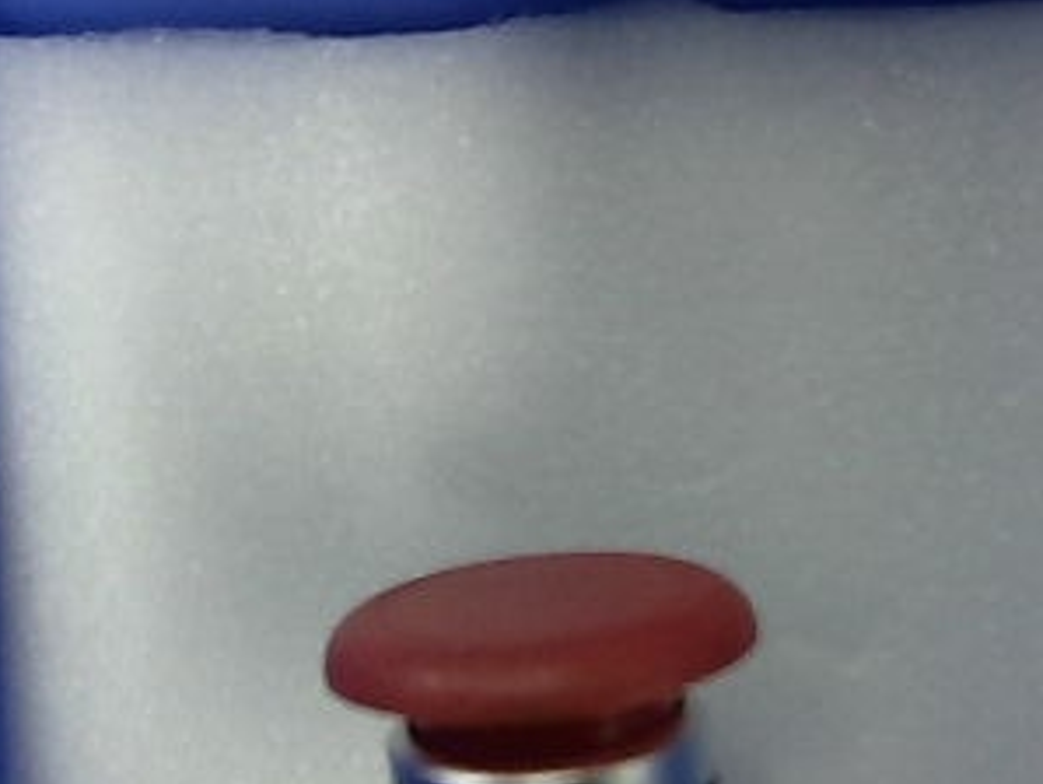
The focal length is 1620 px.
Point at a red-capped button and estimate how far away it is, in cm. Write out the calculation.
Location: (540, 645)
Endpoints: (327, 663), (736, 663)
Span in pixels = 736 − 327 = 409 px
Real span ≈ 3.9 cm
Distance = focal length × real span / span in pixels = 1620 × 3.9 / 409 = 15.4 cm
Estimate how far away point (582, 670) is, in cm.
14.8
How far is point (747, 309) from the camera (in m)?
0.194
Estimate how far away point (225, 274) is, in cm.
19.6
